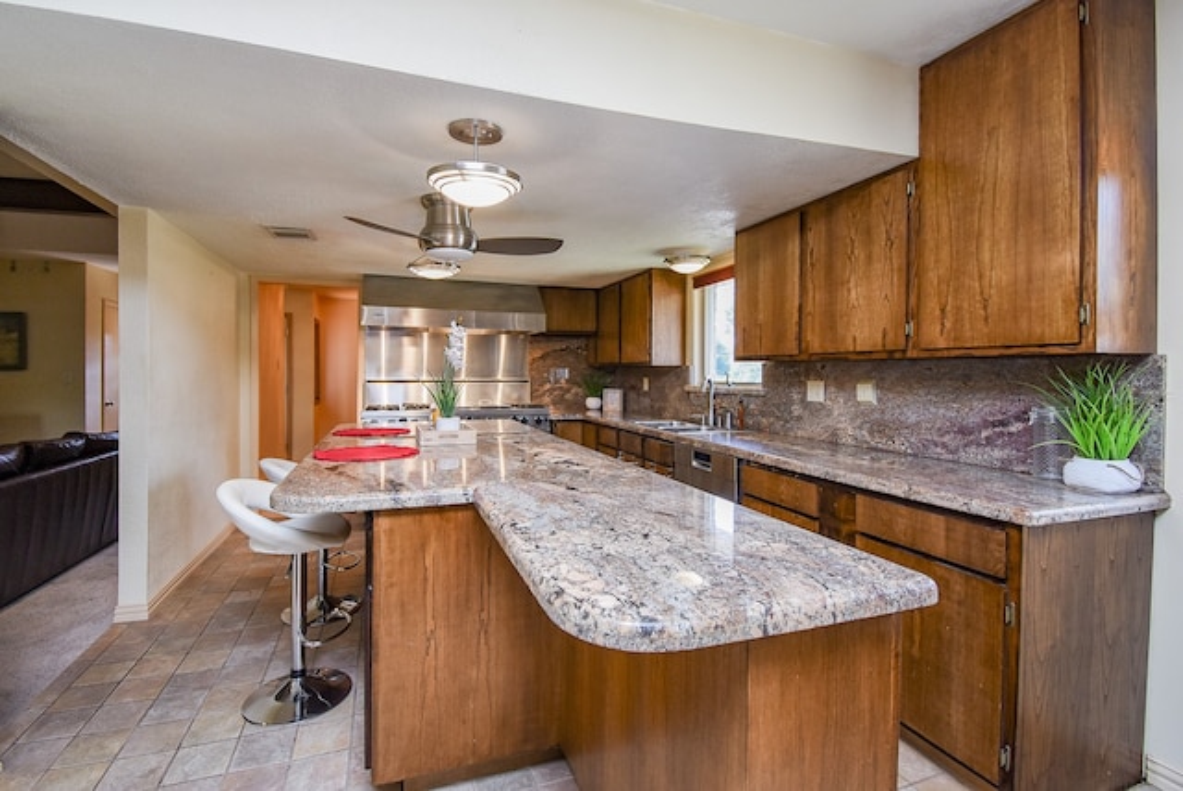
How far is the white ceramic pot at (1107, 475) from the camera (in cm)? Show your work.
Opposite edges: (1062, 473), (1144, 477)
True size ≈ 24.8 cm
Apparent size = √((1144 − 1062)² + (477 − 473)²) = 82 px
Focal length ≈ 570 px
Depth = focal length × true size ÷ apparent size = 570 × 24.8 ÷ 82 = 172.4 cm
